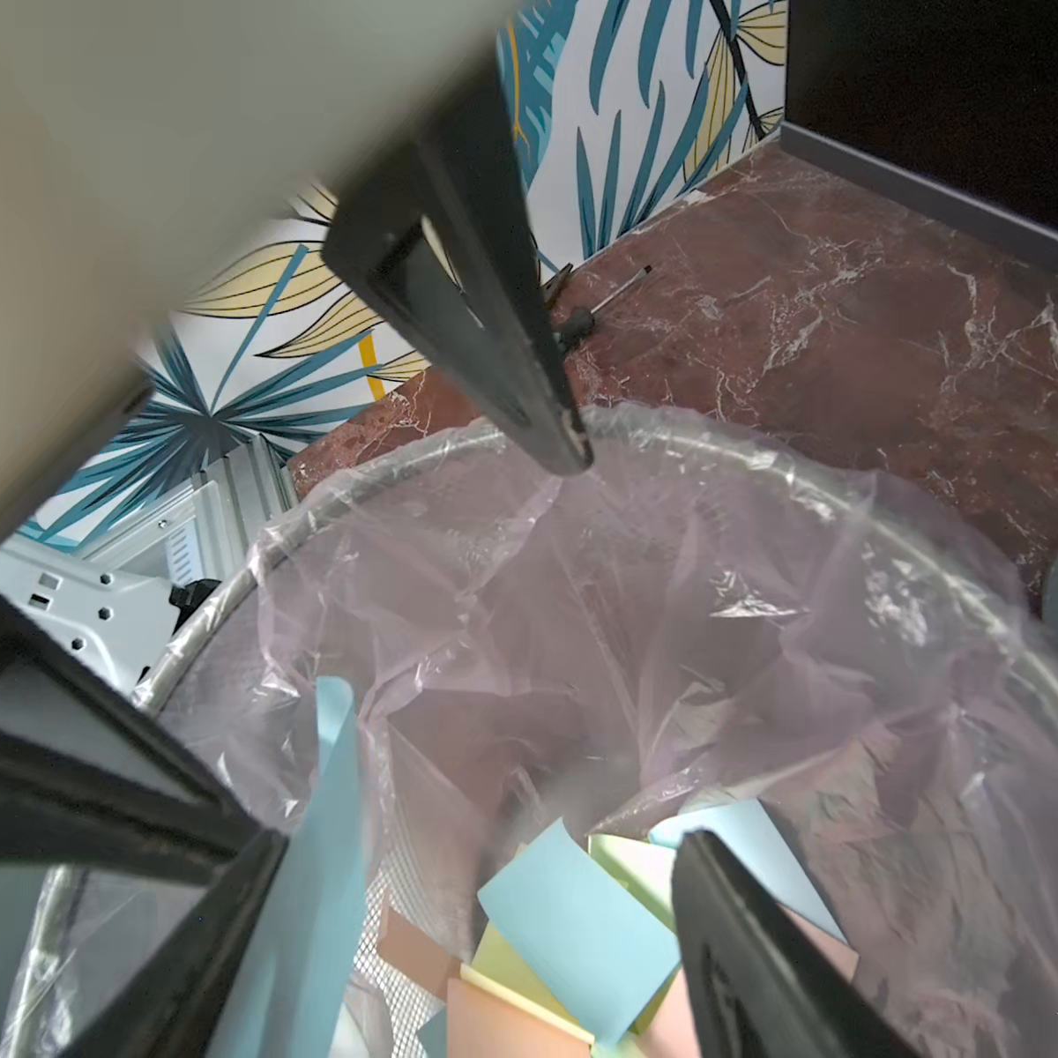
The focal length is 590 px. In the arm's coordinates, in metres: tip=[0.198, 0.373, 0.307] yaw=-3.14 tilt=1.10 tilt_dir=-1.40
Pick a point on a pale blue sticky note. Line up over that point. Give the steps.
Pale blue sticky note: pixel (585, 935)
Spot straight below the gripper: (626, 925)
Error right in the picture ≈ -0.016 m
Error up in the picture ≈ -0.003 m
Picture right, in the arm's axes = (cos(yaw), sin(yaw)) = (cos(-3.14), sin(-3.14)) = (-1.000, -0.002)
Picture up, in the arm's axes = (-sin(yaw), cos(yaw)) = (0.002, -1.000)
Move = error right × picture right + error up × picture up = -0.016 × (-1.000, -0.002) + (-0.003) × (0.002, -1.000) = (0.016, 0.003) m
Target = tip + move = (0.198, 0.373) + (0.016, 0.003) = (0.214, 0.376) m
Distance to move = √(0.016² + 0.003²) = 0.016 m
Lined up before the move (within 0.02 m)? 0.016 < 0.02, so yes
